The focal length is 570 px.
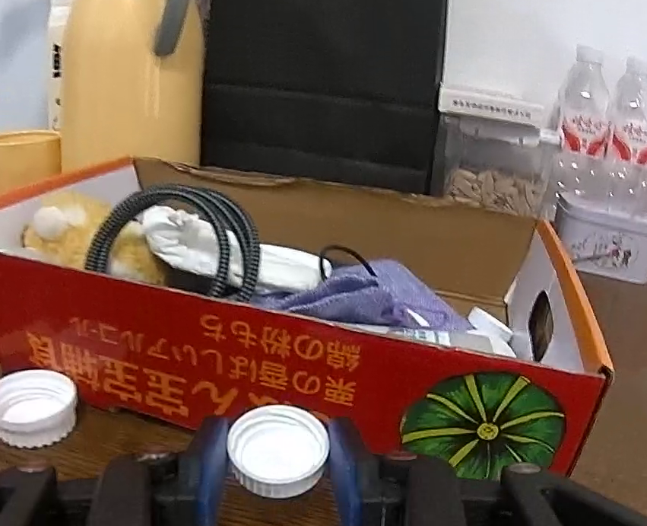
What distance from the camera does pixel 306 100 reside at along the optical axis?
56.9 cm

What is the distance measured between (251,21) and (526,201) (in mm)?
338

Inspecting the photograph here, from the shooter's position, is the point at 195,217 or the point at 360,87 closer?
the point at 195,217

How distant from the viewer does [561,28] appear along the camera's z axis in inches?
22.70

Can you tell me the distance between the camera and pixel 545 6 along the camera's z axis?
573 mm

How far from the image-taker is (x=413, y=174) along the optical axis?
55.7 centimetres

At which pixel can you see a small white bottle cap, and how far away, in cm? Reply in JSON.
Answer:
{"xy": [277, 450], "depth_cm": 12.0}

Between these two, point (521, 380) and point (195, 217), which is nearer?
point (521, 380)

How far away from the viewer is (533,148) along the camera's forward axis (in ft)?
1.64

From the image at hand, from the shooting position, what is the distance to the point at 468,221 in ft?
1.28

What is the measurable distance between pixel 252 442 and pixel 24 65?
871mm

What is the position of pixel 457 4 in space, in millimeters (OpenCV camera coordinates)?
(160, -302, 601)

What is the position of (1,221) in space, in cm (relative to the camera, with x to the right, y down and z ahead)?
(-19.4, -2.8, 30.2)

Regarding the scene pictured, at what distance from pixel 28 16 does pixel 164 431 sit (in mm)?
797

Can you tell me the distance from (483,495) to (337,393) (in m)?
0.11

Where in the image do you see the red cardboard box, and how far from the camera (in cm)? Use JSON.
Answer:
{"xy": [155, 355], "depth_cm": 21.5}

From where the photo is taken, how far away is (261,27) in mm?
564

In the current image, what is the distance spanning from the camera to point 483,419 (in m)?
0.19

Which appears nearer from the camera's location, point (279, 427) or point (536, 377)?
point (279, 427)
